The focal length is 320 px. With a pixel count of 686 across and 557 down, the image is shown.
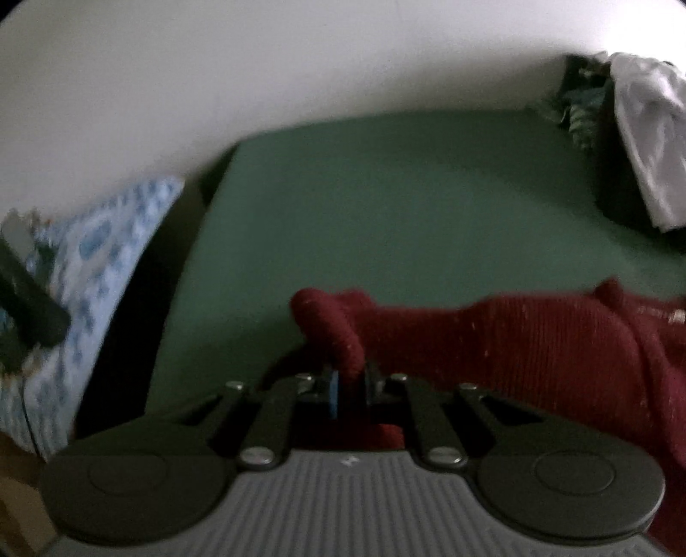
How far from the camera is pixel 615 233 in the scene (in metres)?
0.253

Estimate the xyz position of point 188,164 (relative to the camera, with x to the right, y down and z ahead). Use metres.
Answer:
(-0.304, -0.215, 0.488)

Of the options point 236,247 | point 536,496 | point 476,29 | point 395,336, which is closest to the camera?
point 536,496

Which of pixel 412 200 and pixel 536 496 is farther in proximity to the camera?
pixel 412 200

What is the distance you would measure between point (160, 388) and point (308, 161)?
314 mm

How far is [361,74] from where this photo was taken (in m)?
0.413

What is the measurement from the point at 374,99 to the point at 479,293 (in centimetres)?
38.1

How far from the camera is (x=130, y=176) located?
47.3 centimetres

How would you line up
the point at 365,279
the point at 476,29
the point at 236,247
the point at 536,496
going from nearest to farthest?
the point at 536,496 → the point at 365,279 → the point at 236,247 → the point at 476,29

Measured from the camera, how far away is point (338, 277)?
0.254 metres

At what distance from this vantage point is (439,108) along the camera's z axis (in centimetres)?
46.6

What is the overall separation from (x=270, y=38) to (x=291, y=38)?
0.103 feet

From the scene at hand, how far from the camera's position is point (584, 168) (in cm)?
33.4

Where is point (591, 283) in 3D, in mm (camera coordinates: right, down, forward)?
(207, 1, 218)

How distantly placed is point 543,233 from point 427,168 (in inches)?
6.15

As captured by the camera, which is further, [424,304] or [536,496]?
[424,304]

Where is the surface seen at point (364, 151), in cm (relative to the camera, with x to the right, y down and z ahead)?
(1.3, -17.1, 38.6)

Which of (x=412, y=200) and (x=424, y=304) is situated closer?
(x=424, y=304)

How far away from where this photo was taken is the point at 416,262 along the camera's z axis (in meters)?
0.256

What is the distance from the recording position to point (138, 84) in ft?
1.141

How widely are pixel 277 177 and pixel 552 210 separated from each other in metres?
0.323

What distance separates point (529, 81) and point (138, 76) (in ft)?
2.195

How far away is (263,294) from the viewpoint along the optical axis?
25.1cm
